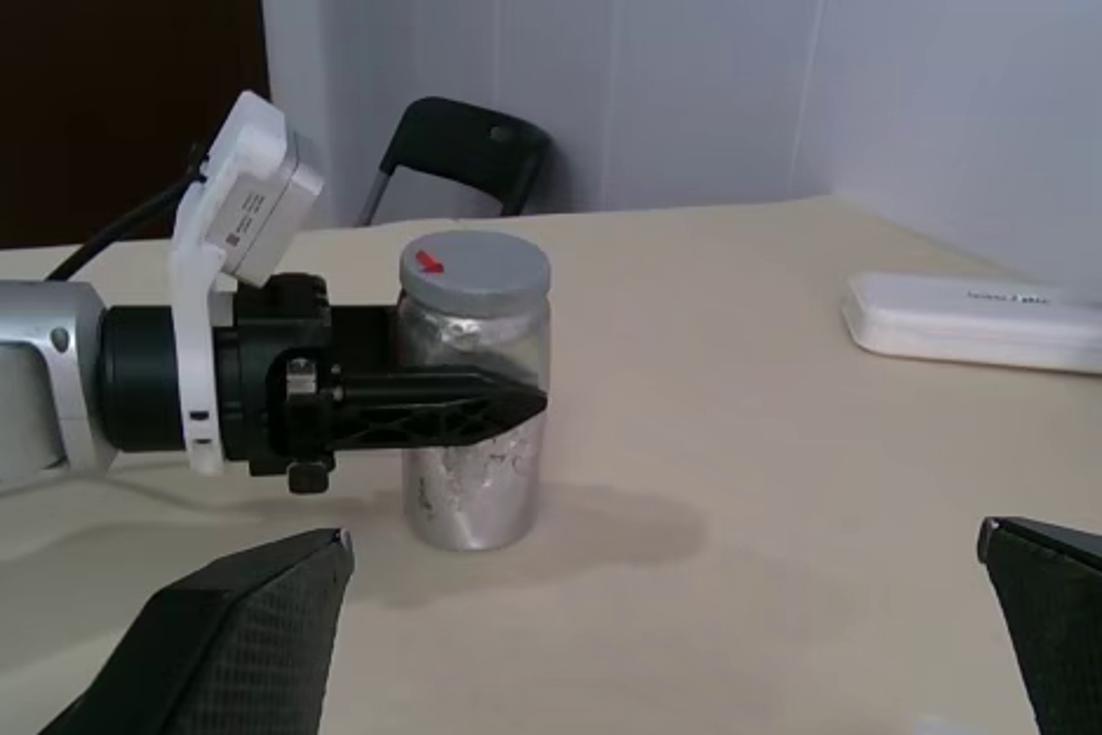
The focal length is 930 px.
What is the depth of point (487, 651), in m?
0.30
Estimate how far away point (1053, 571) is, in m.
0.09
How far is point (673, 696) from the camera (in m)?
0.29
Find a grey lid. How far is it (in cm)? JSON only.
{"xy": [480, 275], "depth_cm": 29.5}
